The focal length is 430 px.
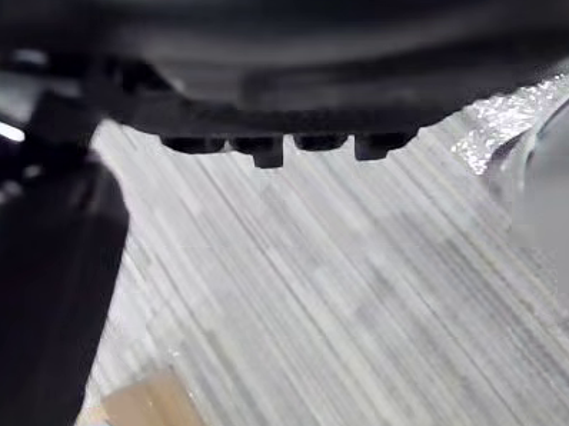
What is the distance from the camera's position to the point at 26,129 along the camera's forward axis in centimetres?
5.0

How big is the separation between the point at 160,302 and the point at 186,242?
0.693 ft

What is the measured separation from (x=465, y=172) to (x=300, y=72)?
69.1 centimetres

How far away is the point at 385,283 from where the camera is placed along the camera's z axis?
0.778 m

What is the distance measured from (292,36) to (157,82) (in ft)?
0.064

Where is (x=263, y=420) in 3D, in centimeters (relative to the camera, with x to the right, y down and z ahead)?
(-4.7, 48.9, 98.3)

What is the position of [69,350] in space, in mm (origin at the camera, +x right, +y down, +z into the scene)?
(-34, 22, 64)

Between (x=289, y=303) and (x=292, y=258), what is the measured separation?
0.100m

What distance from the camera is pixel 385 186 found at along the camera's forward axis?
2.462 ft

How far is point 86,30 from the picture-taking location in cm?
4.6

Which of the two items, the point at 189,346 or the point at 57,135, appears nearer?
the point at 57,135

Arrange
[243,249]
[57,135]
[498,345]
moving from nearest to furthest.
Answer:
[57,135] → [498,345] → [243,249]

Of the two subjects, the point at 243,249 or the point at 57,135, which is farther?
the point at 243,249

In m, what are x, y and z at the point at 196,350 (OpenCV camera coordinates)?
(-0.222, 0.355, 1.065)

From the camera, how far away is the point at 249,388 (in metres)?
0.987

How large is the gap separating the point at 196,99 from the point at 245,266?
88.6 centimetres

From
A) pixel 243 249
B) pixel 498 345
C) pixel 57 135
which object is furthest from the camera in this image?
pixel 243 249

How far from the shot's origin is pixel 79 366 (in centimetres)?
6.9

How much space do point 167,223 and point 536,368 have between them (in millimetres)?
784

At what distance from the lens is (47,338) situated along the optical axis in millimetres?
59

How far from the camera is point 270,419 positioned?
0.970m

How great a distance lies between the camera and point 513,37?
52 millimetres

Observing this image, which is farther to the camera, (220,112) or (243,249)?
(243,249)
